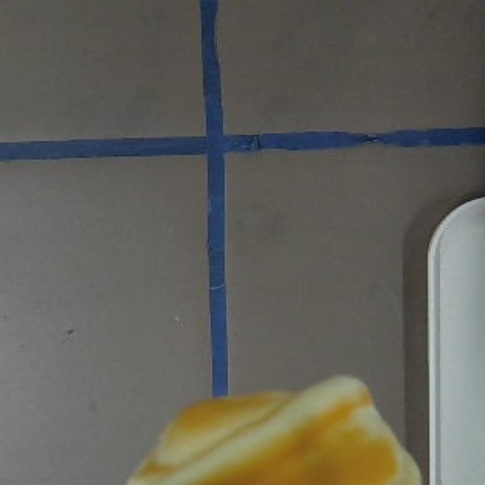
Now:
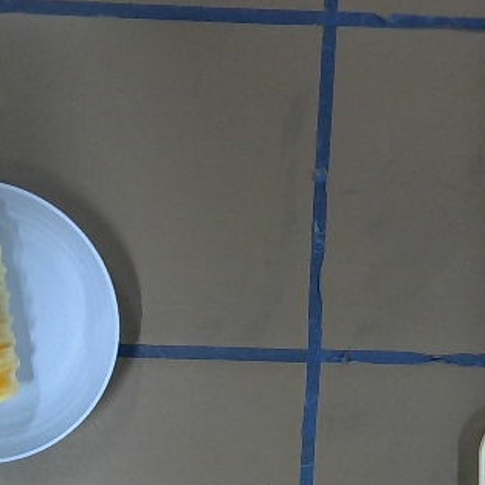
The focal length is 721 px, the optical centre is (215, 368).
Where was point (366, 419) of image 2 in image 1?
[286, 223]
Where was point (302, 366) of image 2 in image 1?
[201, 159]
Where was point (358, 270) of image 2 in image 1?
[264, 22]
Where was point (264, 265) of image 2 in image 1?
[139, 24]
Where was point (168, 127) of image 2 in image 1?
out of view
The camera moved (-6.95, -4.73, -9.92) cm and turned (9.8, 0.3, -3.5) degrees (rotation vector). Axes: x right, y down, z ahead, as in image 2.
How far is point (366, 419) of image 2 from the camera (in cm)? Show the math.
Same point in image 1: (286, 223)
Lens distortion: small
With the camera's turn undone = (286, 223) rotated by (-9.8, -0.3, 3.5) degrees = (286, 353)
Disparity in x = 286 - 366 = -80 px
Pixels from centre = 286 - 215 = 71 px
Depth = (focal length × move right - pixels from centre × move ahead) / disparity = (721 × (-6.95) - 71 × (-9.92)) / (-80) = (-5010.95 - (-704.32)) / (-80) = -4306.63 / (-80) = 53.8 cm
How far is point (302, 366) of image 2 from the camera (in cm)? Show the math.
Same point in image 1: (201, 159)
Lens distortion: small
With the camera's turn undone = (201, 159) rotated by (-9.8, -0.3, 3.5) degrees = (206, 287)
Disparity in x = 206 - 302 = -96 px
Pixels from centre = 206 - 215 = -9 px
Depth = (focal length × move right - pixels from centre × move ahead) / disparity = (721 × (-6.95) - (-9) × (-9.92)) / (-96) = (-5010.95 - 89.28) / (-96) = -5100.23 / (-96) = 53.1 cm
